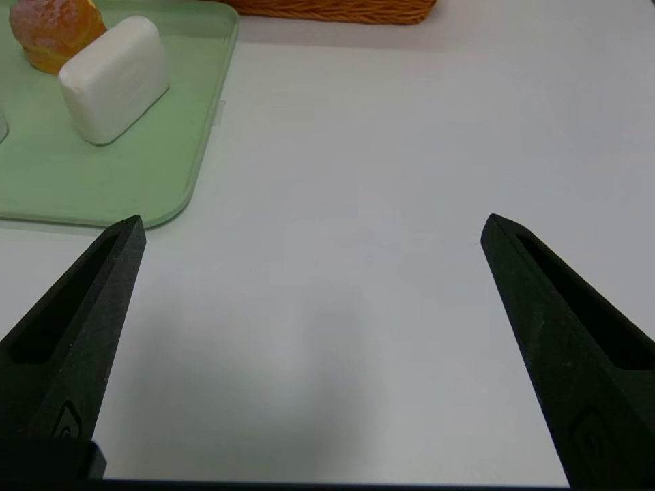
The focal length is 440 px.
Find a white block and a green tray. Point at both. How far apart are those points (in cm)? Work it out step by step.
White block: pixel (114, 77), depth ≈ 30.6 cm
Green tray: pixel (50, 178), depth ≈ 32.0 cm
Offset in the image plane ≈ 8.5 cm
Depth offset = 32.0 - 30.6 = 1.4 cm
Straight-line distance = √(offset in the image plane² + depth offset²) = √(8.5² + 1.4²) = 8.6 cm
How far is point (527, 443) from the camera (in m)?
0.219
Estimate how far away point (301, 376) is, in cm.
23.9
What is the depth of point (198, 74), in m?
0.382
